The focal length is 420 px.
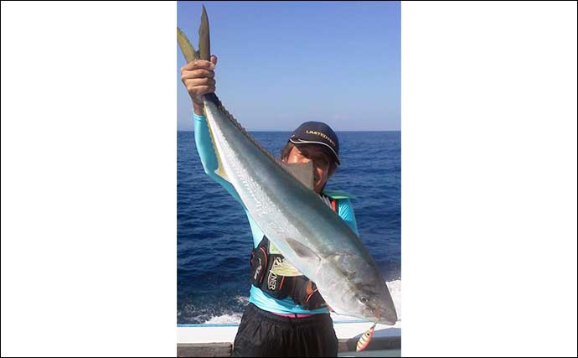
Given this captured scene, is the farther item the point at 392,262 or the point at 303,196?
the point at 392,262

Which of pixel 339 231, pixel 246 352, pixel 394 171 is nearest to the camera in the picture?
pixel 339 231

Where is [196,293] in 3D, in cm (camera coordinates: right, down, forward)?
(-129, 160, 579)

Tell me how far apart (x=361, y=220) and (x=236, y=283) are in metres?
4.08

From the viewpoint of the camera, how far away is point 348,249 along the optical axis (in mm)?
1230

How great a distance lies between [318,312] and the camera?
1502mm

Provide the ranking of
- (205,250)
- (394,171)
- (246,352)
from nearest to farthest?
(246,352) < (205,250) < (394,171)

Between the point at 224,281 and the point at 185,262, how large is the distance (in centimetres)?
108

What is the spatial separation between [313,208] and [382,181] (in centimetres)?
1019

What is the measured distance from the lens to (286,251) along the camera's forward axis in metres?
1.21

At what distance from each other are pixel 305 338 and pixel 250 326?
0.21 meters

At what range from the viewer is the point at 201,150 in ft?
4.43

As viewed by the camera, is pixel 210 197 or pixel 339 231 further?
pixel 210 197

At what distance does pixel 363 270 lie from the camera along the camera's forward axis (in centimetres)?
123

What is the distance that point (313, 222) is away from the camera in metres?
1.24

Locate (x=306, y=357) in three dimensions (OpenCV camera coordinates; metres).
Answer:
(0.06, 0.66, 1.53)

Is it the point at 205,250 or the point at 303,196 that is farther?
the point at 205,250

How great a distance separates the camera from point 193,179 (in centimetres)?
736

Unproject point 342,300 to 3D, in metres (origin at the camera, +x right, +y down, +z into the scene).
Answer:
(0.15, 0.35, 1.19)

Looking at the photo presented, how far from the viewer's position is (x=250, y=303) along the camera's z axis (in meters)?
1.57

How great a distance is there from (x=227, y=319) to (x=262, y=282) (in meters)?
3.44

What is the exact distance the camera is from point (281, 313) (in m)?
1.49

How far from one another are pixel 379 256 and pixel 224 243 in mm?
2658
